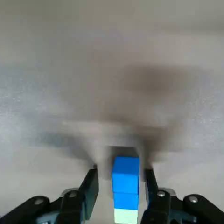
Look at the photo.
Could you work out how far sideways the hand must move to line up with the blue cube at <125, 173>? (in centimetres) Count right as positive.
+0.4
